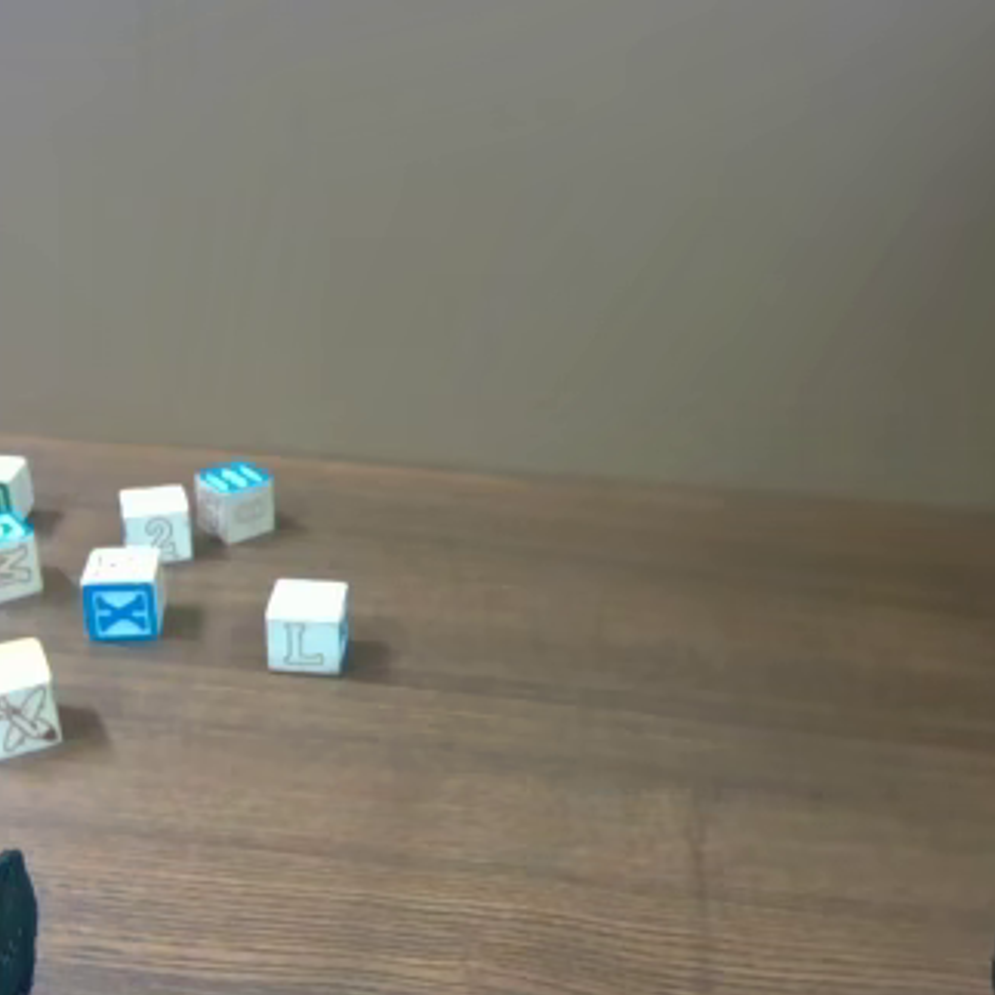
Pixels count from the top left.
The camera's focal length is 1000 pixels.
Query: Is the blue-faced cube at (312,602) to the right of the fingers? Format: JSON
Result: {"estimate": false}
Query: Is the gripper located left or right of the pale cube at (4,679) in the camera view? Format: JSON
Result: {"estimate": "right"}
